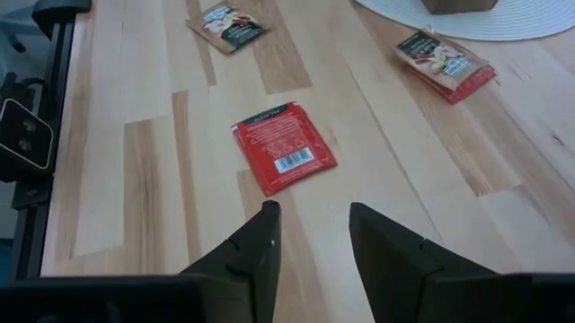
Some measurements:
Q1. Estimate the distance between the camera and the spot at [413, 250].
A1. 6.8 centimetres.

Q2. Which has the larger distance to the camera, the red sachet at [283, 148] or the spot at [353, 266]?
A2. The red sachet at [283, 148].

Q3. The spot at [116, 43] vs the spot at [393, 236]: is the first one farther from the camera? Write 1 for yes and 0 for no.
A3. 1

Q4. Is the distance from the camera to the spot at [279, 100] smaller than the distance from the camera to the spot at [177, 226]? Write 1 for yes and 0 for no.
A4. 0

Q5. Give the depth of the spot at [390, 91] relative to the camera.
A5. 28.1 centimetres.

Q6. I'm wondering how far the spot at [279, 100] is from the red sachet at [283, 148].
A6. 5.6 centimetres.

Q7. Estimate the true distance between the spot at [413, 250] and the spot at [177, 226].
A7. 18.3 centimetres.

